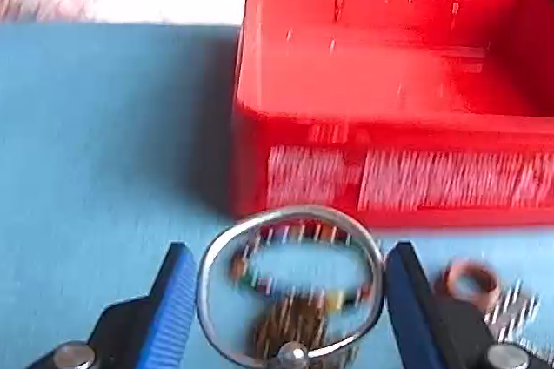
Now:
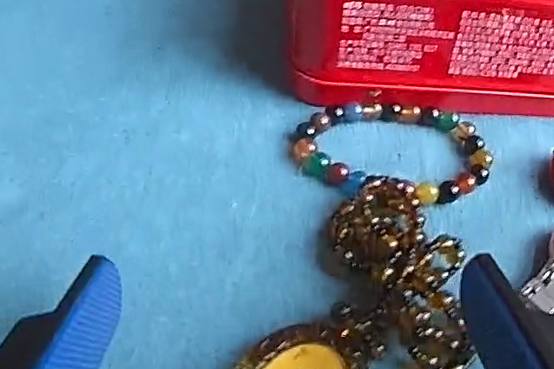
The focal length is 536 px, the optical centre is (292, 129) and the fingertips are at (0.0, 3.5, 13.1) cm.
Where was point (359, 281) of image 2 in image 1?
out of view
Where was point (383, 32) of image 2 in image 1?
[303, 175]
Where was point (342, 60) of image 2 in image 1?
[270, 198]
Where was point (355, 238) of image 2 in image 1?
[274, 337]
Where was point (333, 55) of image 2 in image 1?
[262, 195]
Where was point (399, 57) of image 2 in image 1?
[317, 194]
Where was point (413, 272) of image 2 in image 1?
[317, 365]
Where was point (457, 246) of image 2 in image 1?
[353, 344]
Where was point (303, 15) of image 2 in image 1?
[240, 161]
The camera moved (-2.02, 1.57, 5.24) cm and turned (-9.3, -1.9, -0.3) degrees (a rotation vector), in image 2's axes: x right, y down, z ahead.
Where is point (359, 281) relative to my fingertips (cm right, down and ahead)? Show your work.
Same point in image 1: out of view, so can't triangulate
Estimated depth: about 15.3 cm
Right of the camera: about 2.0 cm
Down from the camera: about 4.5 cm
Offset = (right, down, depth) - fingertips = (2.0, 4.5, 15.3) - (0.0, 3.5, 13.1) = (2.0, 1.0, 2.2) cm
Is that point where the fingertips would close? no
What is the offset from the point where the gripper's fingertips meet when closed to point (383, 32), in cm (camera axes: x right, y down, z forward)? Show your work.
Same point in image 1: (303, 175)
Lens distortion: small
With the camera's turn undone = (303, 175) rotated by (9.3, 1.9, 0.3) degrees = (321, 88)
Shift in x = 321 - 383 = -62 px
Pixels from centre = 321 - 292 = 29 px
Depth = (focal length * move right - pixels from centre * move ahead) / shift = (536 * (-2.02) - 29 * 5.24) / (-62) = (-1082.72 - 151.96) / (-62) = -1234.68 / (-62) = 19.9 cm
Right of the camera = (x - centre x) * depth / focal length = (383 - 292) * 19.9 / 536 = 3.4 cm
Down from the camera = (y - centre y) * depth / focal length = (32 - 129) * 19.9 / 536 = -3.6 cm
Offset = (right, down, depth) - fingertips = (3.4, -3.6, 19.9) - (0.0, 3.5, 13.1) = (3.4, -7.1, 6.8) cm
Is that point where the fingertips would close? no
